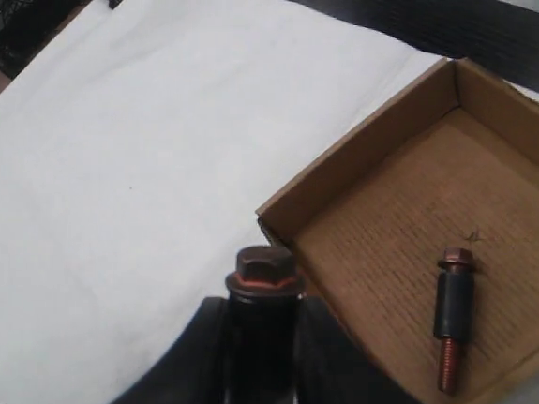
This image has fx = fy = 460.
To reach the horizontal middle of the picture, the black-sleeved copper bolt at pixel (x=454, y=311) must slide left.
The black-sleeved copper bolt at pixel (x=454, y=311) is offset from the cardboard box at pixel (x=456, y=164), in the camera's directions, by 2.2 cm left, 8.2 cm down and 5.1 cm back.
